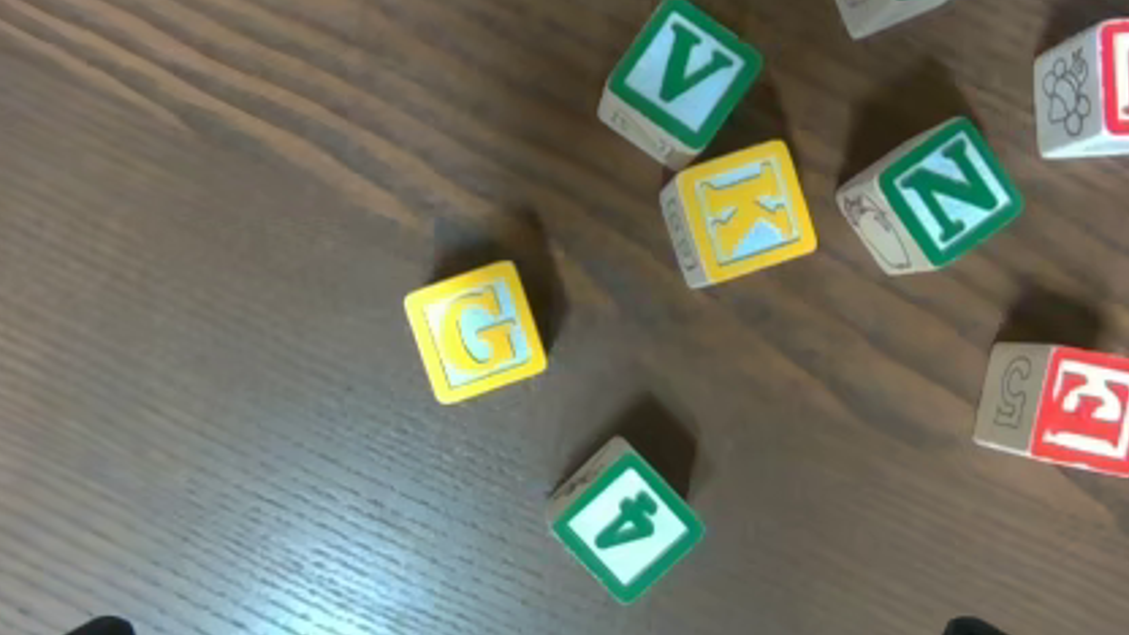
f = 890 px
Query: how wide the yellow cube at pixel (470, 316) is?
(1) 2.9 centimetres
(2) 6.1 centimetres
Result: 1
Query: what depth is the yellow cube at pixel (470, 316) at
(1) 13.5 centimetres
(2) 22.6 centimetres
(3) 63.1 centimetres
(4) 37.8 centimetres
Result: 2
